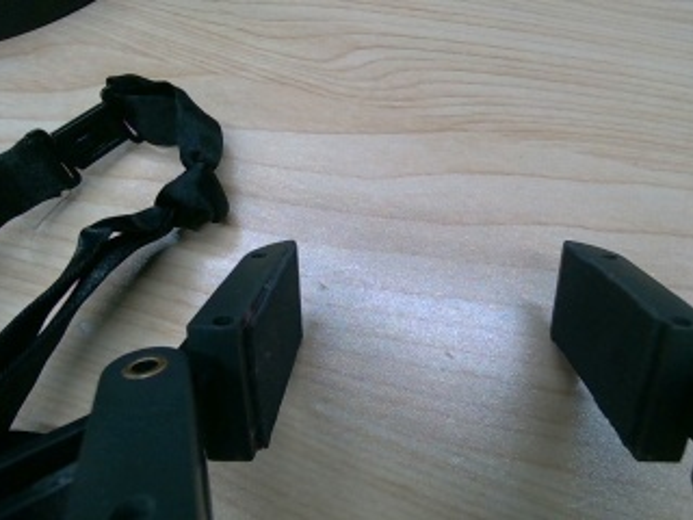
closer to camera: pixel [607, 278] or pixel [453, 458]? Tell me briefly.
Pixel [607, 278] is nearer the lens.
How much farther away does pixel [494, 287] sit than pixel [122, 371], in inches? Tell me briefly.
Something like 1.9 inches.
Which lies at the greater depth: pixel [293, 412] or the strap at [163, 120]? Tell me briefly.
Looks like the strap at [163, 120].
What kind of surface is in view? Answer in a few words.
Light wood-grain surface
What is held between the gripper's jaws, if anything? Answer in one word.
Nothing
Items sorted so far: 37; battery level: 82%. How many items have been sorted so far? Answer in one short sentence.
So far, 37 items have been sorted.
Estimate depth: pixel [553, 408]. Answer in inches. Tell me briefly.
Around 3.8 inches.
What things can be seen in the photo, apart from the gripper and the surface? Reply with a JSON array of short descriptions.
["black fabric strap with a knot and a buckle", "edge of a dark curved object"]
